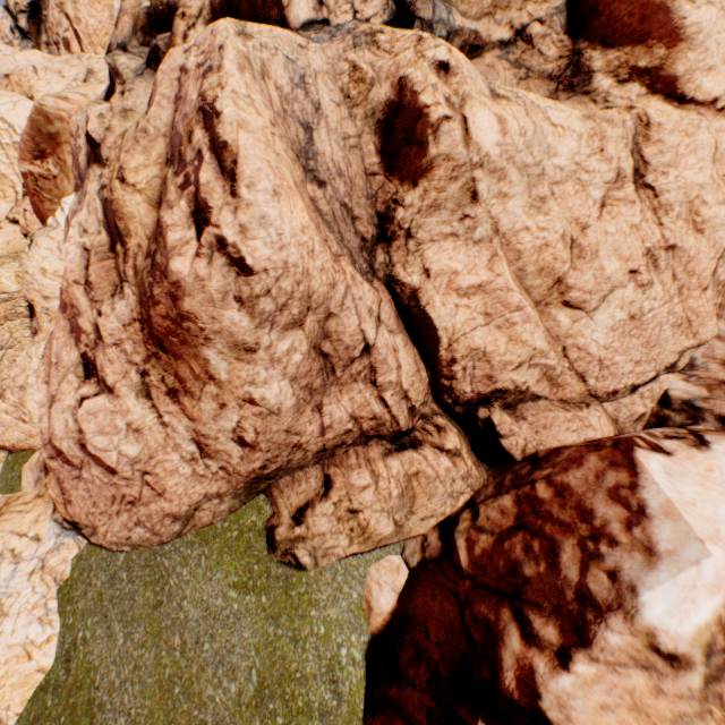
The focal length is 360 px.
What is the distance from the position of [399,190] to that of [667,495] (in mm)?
4514

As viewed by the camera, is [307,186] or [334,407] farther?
[334,407]

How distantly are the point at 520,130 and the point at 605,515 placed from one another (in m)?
4.61

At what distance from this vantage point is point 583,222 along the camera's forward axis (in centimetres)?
498

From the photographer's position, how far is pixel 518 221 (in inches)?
193

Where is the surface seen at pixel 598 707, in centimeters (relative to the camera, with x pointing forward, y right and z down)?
(290, 189, 276)

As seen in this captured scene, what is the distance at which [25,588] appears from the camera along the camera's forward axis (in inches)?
236

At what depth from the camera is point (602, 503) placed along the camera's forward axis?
12.4 feet

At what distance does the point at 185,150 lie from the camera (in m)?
4.14

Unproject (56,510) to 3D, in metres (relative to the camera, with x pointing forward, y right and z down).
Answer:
(6.50, -5.50, 2.65)

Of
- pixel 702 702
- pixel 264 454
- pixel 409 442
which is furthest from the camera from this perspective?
pixel 409 442

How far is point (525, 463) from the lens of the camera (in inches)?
200

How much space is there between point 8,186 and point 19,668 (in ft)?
147

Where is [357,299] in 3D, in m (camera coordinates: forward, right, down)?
(4.59, -0.06, -0.80)

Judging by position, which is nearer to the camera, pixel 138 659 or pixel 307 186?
pixel 307 186

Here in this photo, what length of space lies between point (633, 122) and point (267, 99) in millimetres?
4802

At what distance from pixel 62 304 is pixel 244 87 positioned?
4304 mm

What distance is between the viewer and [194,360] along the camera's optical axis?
4445mm

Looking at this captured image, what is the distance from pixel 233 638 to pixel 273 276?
4.78 metres

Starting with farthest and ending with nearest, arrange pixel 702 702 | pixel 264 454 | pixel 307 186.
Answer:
pixel 264 454 → pixel 307 186 → pixel 702 702

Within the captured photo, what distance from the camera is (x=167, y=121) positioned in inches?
198

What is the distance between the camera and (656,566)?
3090mm

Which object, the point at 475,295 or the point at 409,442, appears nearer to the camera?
the point at 475,295
